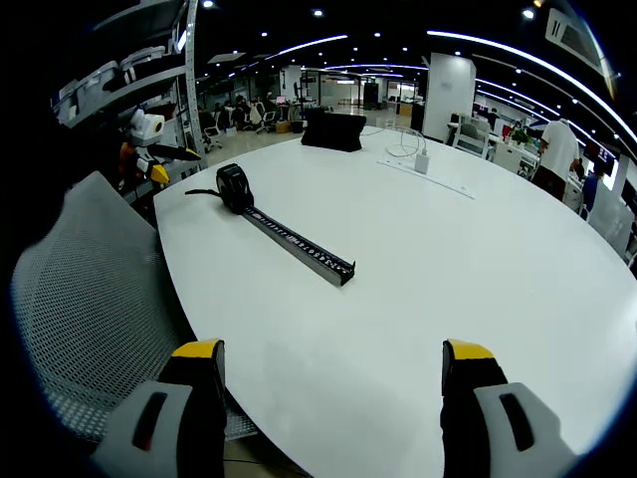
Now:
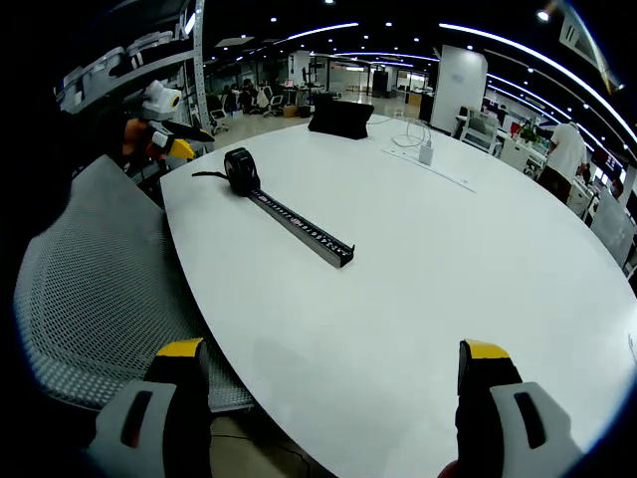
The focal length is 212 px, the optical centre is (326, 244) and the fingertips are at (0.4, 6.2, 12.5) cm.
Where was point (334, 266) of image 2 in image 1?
[334, 285]
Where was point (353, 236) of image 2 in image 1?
[352, 252]
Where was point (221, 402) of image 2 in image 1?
[228, 431]
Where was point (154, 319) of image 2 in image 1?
[148, 344]
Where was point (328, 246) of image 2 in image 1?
[327, 264]
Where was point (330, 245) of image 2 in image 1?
[329, 263]
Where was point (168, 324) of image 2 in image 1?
[162, 348]
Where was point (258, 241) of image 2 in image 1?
[253, 261]
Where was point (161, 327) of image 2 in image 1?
[155, 352]
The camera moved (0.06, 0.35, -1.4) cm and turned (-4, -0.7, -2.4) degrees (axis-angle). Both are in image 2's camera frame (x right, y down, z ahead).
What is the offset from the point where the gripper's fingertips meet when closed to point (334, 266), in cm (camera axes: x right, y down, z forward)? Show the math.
Same point in image 1: (334, 285)
Lens distortion: small
With the camera's turn undone = (334, 285) rotated by (4, 0.7, 2.4) degrees = (335, 270)
Disparity in y = 270 − 266 = 4 px, too small to triangulate
Depth ≈ 26.4 cm
Right of the camera = (x − centre x) × depth ÷ focal length = (334 − 326) × 26.4 ÷ 212 = 1.0 cm
Down from the camera = (y − centre y) × depth ÷ focal length = (266 − 244) × 26.4 ÷ 212 = 2.7 cm
From the fingertips = (right, down, depth) − fingertips = (1.0, 2.7, 26.4) − (0.4, 6.2, 12.5) = (0.6, -3.5, 13.9) cm
If I closed now, would that point be between the fingertips? no
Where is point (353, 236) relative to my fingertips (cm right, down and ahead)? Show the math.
Same point in image 1: (352, 252)
Lens distortion: small
With the camera's turn undone = (352, 252) rotated by (4, 0.7, 2.4) degrees = (355, 238)
Disparity in x = 355 − 353 = 2 px, too small to triangulate
Depth ≈ 30.4 cm
Right of the camera = (x − centre x) × depth ÷ focal length = (353 − 326) × 30.4 ÷ 212 = 3.9 cm
Down from the camera = (y − centre y) × depth ÷ focal length = (236 − 244) × 30.4 ÷ 212 = -1.1 cm
From the fingertips = (right, down, depth) − fingertips = (3.9, -1.1, 30.4) − (0.4, 6.2, 12.5) = (3.5, -7.3, 17.9) cm
If I closed now, would that point be between the fingertips? no
